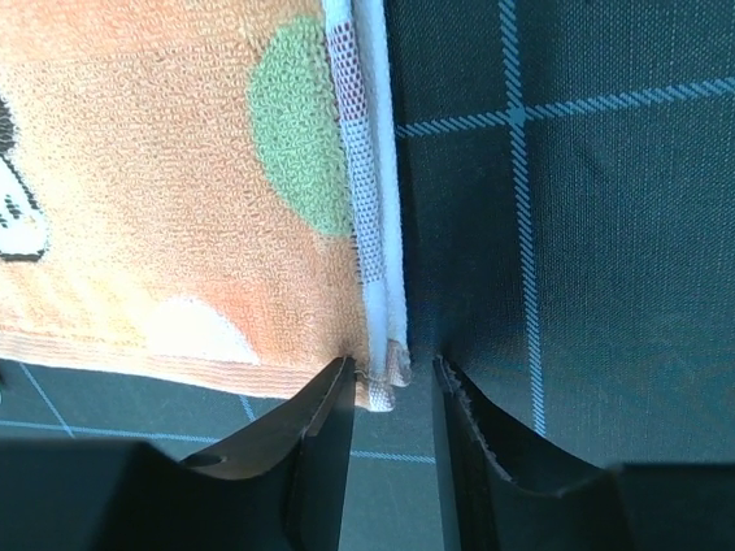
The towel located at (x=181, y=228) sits 72 millimetres from the gripper's fingertips.
